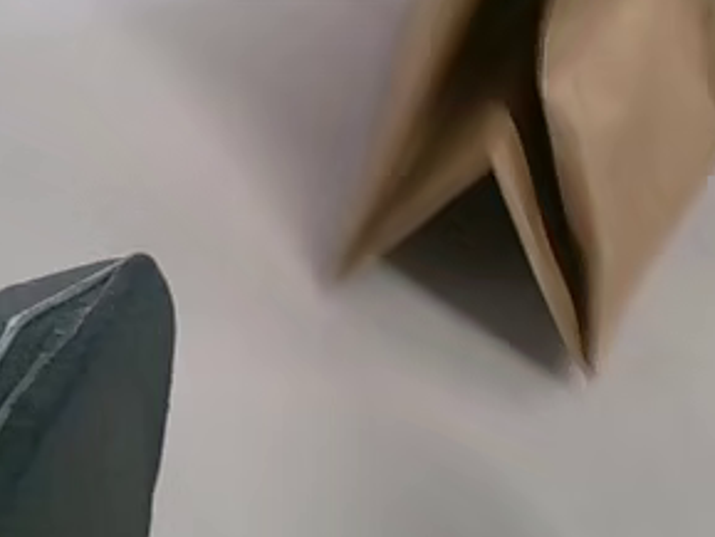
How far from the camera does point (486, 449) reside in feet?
0.525

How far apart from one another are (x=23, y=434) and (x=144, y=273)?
0.029 m

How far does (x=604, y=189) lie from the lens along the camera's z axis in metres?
0.171

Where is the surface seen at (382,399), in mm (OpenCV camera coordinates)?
(4, 22, 163)

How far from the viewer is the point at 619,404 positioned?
6.75 inches

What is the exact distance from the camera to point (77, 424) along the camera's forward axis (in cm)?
7.2

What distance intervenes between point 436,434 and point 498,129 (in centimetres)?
5.1

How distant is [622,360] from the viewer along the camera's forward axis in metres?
0.180

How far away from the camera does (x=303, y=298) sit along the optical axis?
177 millimetres

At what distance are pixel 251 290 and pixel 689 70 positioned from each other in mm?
89

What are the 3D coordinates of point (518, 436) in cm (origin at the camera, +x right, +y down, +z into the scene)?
(2.7, 2.8, 16.3)

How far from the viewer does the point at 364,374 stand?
0.167m

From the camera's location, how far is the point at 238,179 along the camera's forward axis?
199 mm

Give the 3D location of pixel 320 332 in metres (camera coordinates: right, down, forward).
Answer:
(-0.006, 0.011, 0.172)

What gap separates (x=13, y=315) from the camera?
0.076m
